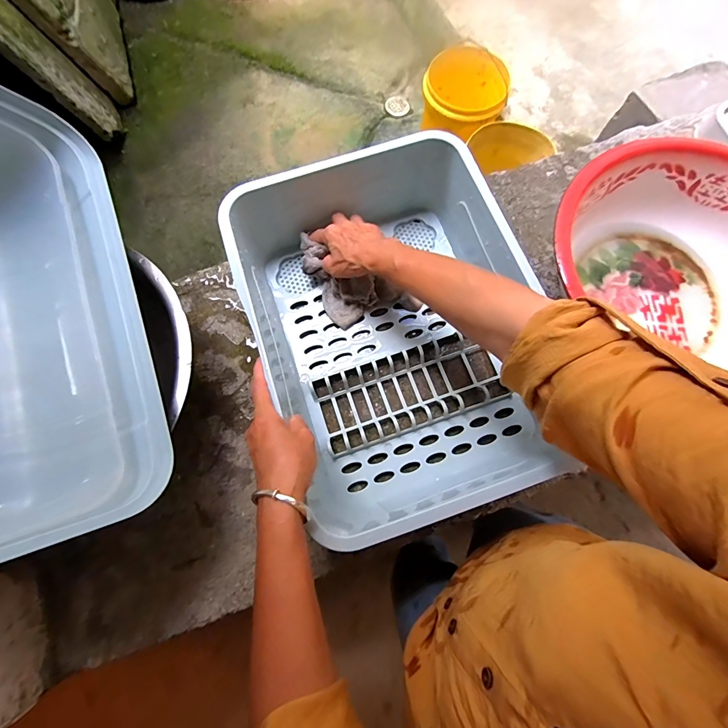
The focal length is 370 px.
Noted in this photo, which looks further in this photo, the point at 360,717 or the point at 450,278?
the point at 360,717

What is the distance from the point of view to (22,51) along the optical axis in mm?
1221

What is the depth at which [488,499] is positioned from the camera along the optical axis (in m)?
0.366

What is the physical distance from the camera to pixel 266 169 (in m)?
1.678

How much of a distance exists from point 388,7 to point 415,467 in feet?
7.790

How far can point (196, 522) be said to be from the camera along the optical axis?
47.0 centimetres

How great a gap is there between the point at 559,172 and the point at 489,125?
3.040 ft

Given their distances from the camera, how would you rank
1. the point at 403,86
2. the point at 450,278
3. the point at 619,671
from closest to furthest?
the point at 619,671
the point at 450,278
the point at 403,86

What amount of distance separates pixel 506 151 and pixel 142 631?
1.671m

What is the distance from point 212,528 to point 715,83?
1.301 metres

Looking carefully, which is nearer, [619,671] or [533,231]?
[619,671]

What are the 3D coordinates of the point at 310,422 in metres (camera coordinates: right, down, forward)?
(-0.071, 0.078, 0.490)

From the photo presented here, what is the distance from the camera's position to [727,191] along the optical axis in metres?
0.509

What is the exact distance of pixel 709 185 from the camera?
0.514 metres

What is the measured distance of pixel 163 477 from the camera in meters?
0.348

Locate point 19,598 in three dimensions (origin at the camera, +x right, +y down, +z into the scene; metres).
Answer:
(-0.383, 0.261, 0.412)

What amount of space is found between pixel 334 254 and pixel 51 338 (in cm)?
34.3

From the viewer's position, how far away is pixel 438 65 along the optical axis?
58.20 inches

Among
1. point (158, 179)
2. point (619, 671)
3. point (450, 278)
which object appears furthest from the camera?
point (158, 179)

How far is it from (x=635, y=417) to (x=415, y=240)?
0.428 metres

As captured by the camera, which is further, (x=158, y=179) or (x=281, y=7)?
(x=281, y=7)

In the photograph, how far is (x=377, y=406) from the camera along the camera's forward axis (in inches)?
20.06

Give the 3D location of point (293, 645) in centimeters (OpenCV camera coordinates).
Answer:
(-5.1, 20.4, 26.8)
